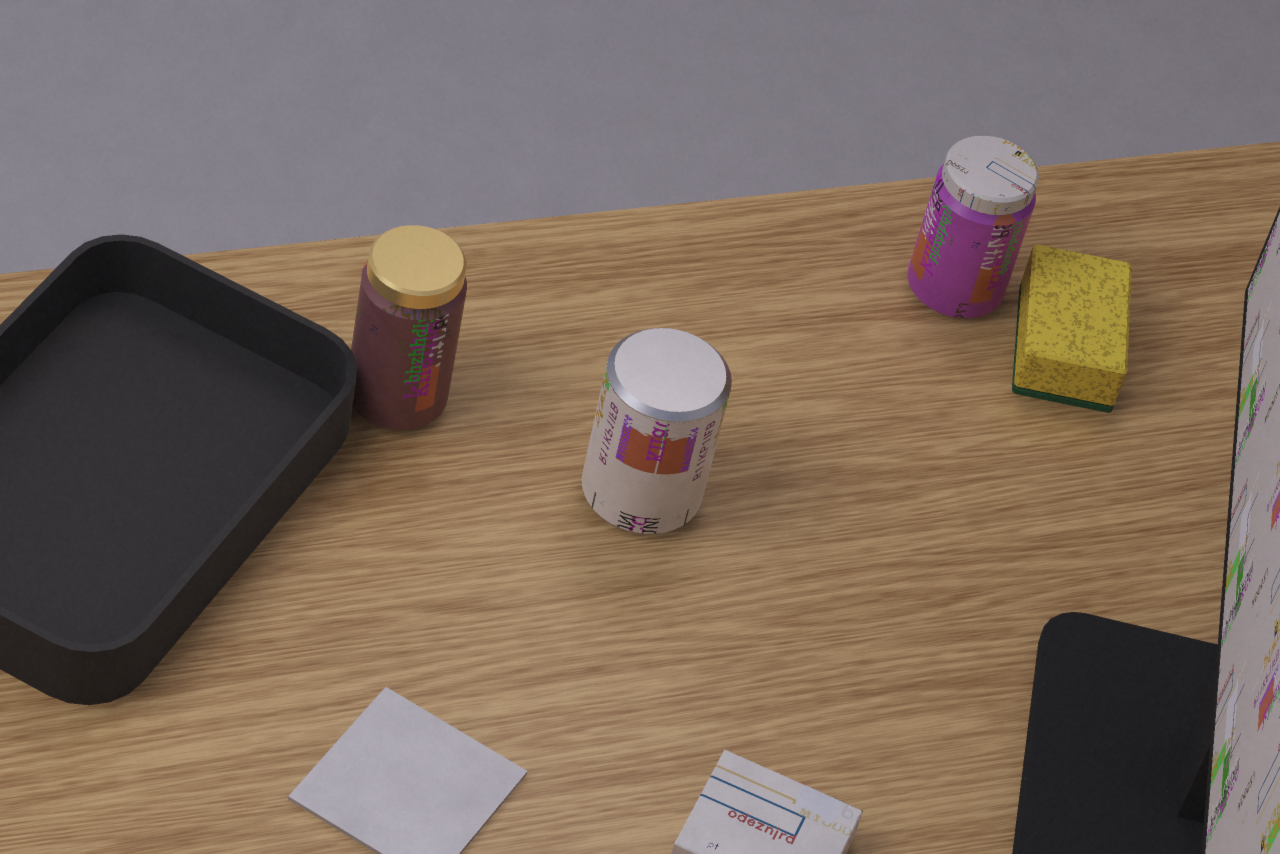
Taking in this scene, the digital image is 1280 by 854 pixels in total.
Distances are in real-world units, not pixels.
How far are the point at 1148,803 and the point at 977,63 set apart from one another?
152.5cm

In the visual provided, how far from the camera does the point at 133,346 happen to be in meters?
2.149

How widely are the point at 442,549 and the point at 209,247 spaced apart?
1088 mm

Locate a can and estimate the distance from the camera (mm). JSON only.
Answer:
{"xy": [655, 430], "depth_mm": 2044}

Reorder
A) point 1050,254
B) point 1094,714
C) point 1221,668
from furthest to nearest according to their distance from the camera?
point 1050,254
point 1094,714
point 1221,668

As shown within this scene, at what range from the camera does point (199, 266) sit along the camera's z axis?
2.140 meters

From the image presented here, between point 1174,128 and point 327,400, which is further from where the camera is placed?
point 1174,128

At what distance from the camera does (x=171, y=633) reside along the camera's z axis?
199.3cm

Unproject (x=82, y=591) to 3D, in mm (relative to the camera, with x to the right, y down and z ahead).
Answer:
(-319, 94, 2018)

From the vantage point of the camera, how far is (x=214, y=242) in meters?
3.120

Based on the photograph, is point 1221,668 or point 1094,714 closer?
point 1221,668

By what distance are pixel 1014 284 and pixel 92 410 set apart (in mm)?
612

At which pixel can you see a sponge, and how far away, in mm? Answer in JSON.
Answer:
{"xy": [1072, 328], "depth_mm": 2235}

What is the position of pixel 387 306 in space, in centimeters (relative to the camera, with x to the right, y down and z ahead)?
(-14.8, -7.0, 206.4)

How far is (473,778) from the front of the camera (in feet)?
6.474

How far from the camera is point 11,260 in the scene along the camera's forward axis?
306.7 cm

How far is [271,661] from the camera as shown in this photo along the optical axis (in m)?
2.010

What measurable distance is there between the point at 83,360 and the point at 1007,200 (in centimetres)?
57.8

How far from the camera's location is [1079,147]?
3.384 m
